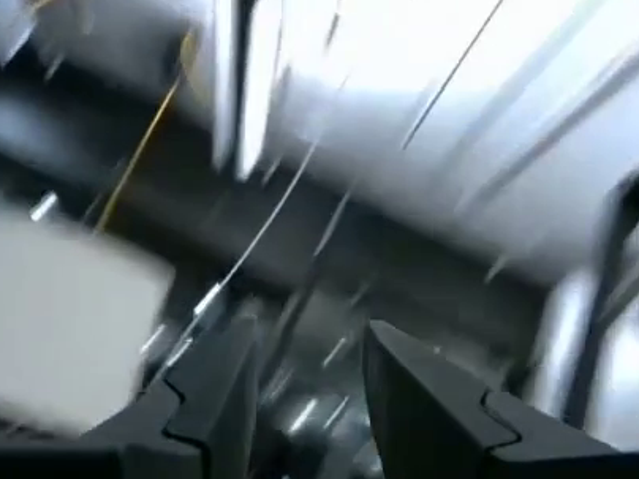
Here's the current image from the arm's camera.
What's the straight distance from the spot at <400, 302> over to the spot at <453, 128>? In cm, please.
100.9 centimetres
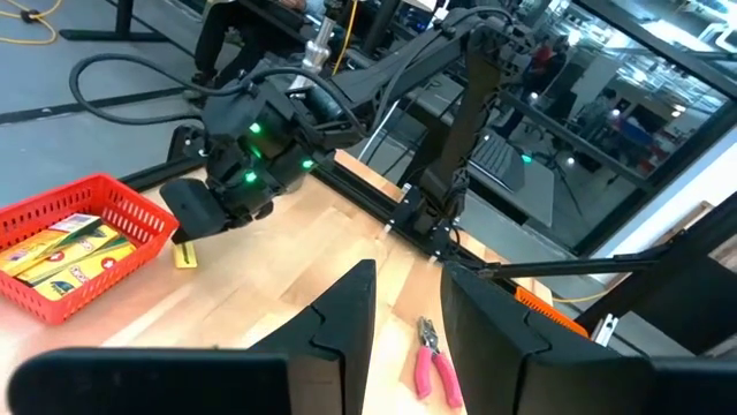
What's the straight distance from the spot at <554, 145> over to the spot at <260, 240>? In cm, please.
360.4 centimetres
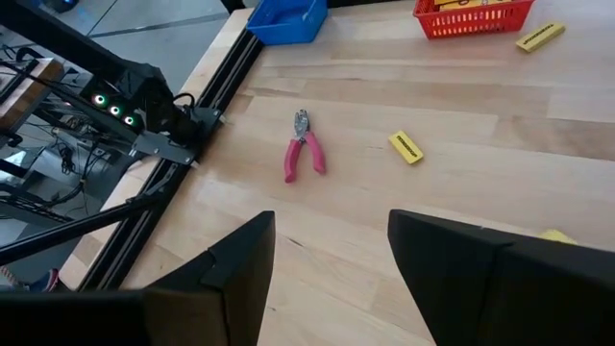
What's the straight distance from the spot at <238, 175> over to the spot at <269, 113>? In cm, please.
13.1 centimetres
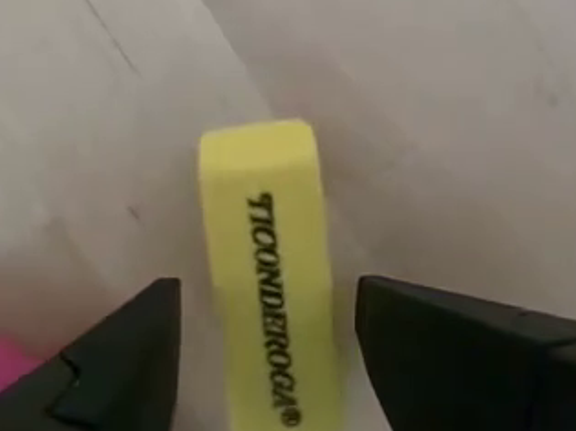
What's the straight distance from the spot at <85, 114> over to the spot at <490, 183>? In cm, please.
7.9 centimetres
